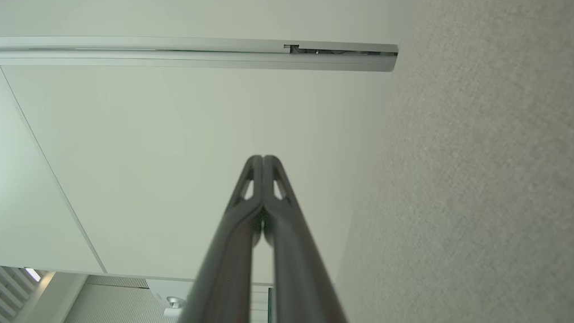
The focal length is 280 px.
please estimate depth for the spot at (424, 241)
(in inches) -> approx. 10.8 in
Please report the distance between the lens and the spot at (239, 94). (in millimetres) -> approx. 707 mm
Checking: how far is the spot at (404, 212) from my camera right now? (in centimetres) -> approx. 31.5 cm
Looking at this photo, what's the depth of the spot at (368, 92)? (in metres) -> approx. 0.688 m
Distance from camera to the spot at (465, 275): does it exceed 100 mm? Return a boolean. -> true
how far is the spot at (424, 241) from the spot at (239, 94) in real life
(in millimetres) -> approx. 564 mm
